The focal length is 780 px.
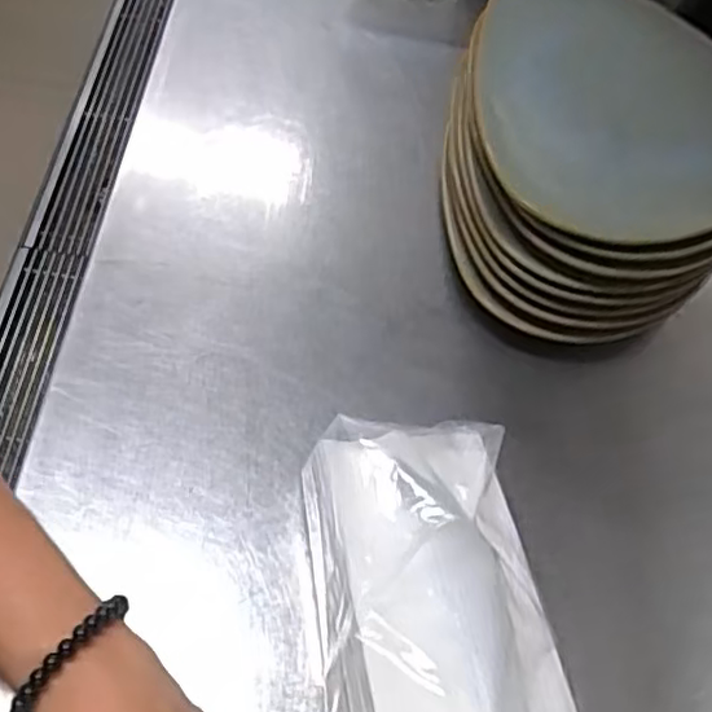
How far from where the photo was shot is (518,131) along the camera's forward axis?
55.8cm

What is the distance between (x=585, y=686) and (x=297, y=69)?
21.51 inches

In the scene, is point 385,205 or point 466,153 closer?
point 466,153

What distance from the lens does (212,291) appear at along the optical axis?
22.04 inches

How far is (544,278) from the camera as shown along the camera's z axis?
0.537 metres

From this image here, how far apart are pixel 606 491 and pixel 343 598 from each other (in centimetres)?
21.8

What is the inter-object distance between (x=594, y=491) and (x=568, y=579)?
0.063 m

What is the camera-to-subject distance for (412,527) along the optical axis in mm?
391

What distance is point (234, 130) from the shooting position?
0.647 m

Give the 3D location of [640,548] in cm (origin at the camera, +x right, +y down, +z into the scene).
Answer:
(17.3, 12.1, 52.5)

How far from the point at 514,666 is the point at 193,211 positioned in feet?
1.291

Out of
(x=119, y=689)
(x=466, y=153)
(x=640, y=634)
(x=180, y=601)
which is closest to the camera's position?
(x=119, y=689)

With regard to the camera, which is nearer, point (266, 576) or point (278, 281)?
point (266, 576)

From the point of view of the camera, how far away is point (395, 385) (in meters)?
0.541

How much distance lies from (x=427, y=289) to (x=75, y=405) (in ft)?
0.888

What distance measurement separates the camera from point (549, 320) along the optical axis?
560 mm

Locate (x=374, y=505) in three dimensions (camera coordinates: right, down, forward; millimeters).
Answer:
(8, 77, 406)

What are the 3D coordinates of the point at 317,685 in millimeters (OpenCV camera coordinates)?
(-22, 182, 427)

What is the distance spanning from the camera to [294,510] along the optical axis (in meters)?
0.479

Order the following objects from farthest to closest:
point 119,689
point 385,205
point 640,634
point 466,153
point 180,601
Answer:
point 385,205
point 466,153
point 640,634
point 180,601
point 119,689

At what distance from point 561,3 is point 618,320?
0.233 meters

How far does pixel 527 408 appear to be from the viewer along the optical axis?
549 millimetres

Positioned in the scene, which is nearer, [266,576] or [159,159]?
[266,576]
